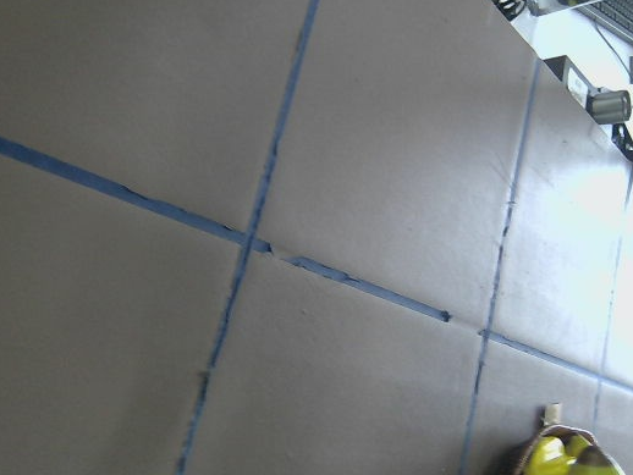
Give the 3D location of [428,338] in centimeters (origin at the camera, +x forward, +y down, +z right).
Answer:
(63.0, 11.1, 12.3)

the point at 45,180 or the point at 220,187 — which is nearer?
the point at 45,180

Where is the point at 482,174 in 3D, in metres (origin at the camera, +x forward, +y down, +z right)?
(0.704, -0.079, 0.204)

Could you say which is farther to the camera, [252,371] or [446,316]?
[446,316]

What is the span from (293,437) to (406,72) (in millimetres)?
379

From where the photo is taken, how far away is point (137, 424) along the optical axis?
15.49 inches

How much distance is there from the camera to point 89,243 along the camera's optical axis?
36.8 centimetres

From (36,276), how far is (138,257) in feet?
0.22

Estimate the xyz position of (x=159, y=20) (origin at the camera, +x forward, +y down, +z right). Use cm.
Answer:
(39.9, -15.5, -11.2)

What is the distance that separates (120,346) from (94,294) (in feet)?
0.13

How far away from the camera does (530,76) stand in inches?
31.10

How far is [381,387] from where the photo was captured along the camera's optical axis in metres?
0.58

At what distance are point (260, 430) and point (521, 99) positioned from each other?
560 millimetres

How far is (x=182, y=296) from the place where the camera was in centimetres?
41.6

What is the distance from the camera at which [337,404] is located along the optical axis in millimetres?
533

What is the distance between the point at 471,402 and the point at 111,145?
52.3cm

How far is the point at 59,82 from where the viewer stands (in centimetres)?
35.2

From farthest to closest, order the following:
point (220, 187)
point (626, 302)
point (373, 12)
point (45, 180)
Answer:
point (626, 302), point (373, 12), point (220, 187), point (45, 180)

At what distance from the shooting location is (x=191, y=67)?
1.370 ft

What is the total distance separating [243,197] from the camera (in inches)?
17.85

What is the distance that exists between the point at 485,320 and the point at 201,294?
0.42m

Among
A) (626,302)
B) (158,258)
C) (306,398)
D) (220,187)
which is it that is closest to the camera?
(158,258)

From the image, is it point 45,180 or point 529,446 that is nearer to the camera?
point 45,180
